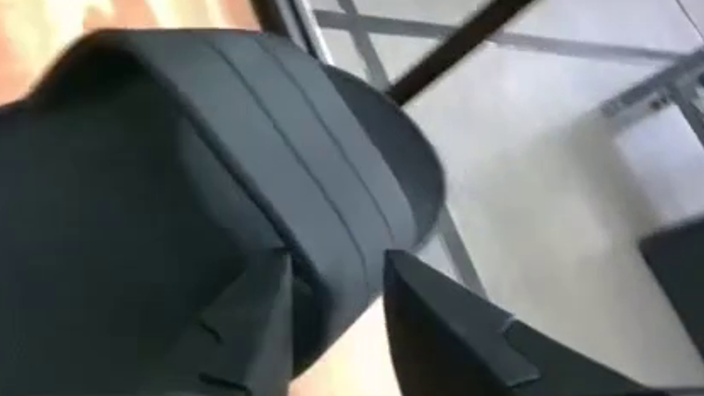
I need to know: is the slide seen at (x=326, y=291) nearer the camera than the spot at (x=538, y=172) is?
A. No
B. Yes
B

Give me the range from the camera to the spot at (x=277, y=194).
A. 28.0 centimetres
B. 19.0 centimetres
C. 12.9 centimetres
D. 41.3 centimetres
C

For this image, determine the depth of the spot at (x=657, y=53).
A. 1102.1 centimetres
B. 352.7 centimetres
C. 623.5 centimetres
B

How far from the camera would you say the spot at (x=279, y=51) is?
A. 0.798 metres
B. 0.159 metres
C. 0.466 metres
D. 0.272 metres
B

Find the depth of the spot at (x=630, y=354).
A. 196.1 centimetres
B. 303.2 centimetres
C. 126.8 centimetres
A

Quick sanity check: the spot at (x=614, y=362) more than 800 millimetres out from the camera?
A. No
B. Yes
B

